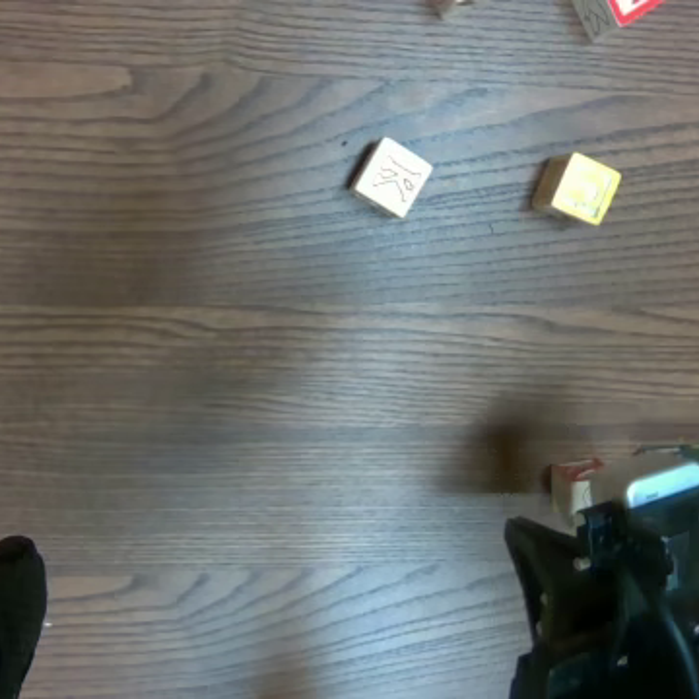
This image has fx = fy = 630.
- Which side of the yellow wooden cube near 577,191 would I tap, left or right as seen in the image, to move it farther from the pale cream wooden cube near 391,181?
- left
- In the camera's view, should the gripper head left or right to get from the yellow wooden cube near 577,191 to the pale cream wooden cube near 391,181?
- left
